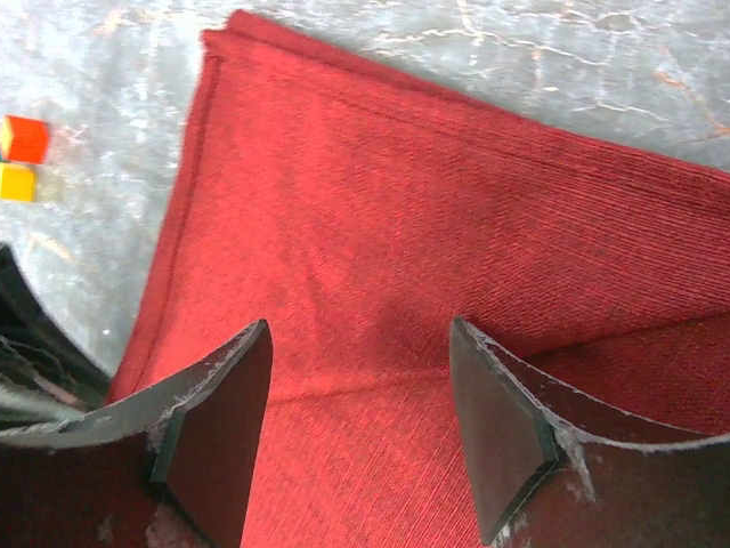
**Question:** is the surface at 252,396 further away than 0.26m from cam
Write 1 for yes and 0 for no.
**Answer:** 0

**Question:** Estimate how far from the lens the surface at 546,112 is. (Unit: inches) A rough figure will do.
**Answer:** 6in or so.

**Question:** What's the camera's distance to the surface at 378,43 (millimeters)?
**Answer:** It's about 178mm away.

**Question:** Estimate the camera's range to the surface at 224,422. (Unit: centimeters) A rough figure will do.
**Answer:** Its depth is about 10cm.

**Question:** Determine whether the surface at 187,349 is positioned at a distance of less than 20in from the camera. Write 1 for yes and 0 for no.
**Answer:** 1

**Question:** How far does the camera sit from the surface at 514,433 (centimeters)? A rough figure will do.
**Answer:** I'd say 9cm.

